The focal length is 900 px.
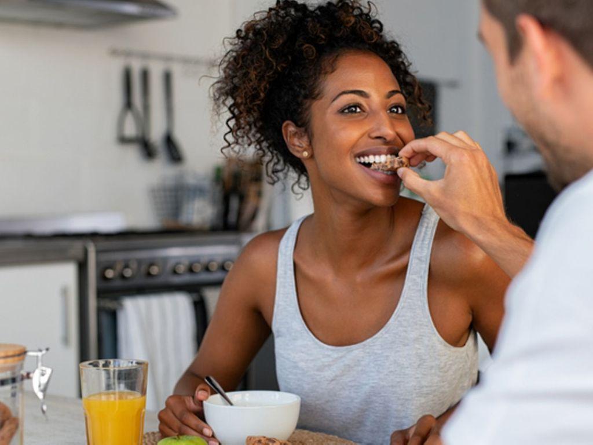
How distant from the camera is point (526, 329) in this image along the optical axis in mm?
640

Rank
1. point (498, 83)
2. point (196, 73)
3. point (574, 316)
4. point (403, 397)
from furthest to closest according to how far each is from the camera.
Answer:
point (196, 73) > point (403, 397) > point (498, 83) > point (574, 316)

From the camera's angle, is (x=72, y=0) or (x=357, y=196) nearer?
(x=357, y=196)

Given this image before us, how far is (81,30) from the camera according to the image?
378cm

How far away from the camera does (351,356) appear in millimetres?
1614

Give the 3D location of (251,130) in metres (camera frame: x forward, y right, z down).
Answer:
(1.87, -0.09, -0.19)

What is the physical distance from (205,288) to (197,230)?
30 centimetres

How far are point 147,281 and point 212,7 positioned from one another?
4.94ft

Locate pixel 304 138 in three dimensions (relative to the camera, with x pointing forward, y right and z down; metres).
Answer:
(1.76, 0.02, -0.17)

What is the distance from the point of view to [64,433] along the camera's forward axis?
1.36m

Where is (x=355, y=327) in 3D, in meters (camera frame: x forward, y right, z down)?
(1.66, 0.11, 0.19)

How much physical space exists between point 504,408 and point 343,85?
1.09 metres

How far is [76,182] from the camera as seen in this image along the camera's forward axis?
149 inches

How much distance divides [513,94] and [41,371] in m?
0.73

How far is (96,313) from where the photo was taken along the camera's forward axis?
123 inches

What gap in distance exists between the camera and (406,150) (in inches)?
59.3

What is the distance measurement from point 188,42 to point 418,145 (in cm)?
282

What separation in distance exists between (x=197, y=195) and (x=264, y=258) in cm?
221

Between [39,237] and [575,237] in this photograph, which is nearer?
[575,237]

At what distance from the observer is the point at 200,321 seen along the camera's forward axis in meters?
3.33

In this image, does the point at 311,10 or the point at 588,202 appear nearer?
the point at 588,202

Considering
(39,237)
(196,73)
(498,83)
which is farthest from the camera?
(196,73)

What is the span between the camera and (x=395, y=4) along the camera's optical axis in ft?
15.4
